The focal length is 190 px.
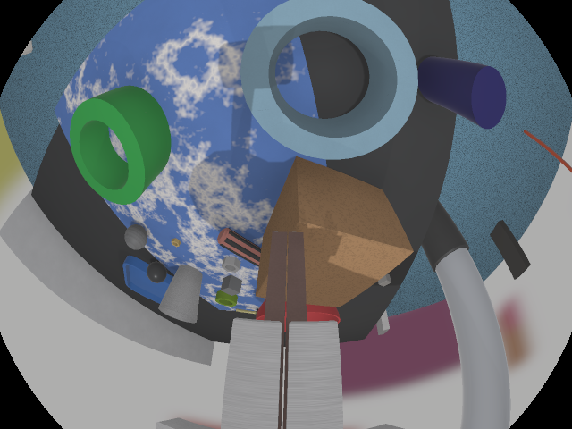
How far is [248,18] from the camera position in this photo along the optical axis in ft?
0.288

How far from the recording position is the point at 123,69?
9.8cm

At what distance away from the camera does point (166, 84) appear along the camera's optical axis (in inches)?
4.70

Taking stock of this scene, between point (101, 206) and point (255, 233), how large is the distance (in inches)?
10.98

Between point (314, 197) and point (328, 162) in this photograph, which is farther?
point (328, 162)

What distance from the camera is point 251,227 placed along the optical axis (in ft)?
0.783

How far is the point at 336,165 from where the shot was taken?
177mm

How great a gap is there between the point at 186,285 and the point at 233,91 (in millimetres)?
299

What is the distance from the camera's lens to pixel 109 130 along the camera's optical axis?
0.139m

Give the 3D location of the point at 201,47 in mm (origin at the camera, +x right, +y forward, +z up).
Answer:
(-67, 102, 132)

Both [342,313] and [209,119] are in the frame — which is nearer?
[209,119]

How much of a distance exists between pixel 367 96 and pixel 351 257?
4.98 inches

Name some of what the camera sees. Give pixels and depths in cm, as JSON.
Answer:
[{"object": "cylinder", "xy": [455, 94], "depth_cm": 7.5}, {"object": "cube", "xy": [231, 285], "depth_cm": 31.5}, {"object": "nut", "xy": [231, 261], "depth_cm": 27.8}, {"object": "box", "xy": [335, 233], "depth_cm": 11.5}, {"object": "screwdriver", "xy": [239, 246], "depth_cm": 23.3}]

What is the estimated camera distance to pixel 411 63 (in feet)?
0.233

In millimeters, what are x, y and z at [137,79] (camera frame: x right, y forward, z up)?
(-139, 110, 126)

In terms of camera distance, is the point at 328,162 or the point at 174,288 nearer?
the point at 328,162

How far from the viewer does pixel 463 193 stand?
125.4 cm

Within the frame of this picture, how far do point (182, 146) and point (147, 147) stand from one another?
0.045m
